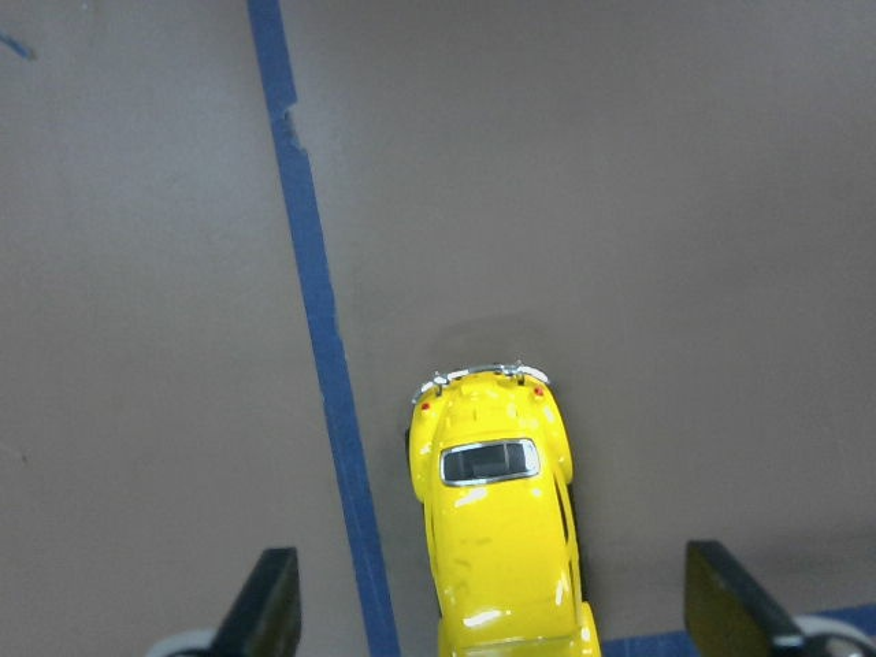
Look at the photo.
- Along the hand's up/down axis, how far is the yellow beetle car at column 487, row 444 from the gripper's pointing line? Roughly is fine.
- 1 inch up
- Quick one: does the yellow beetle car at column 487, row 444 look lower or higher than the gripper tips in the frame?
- higher
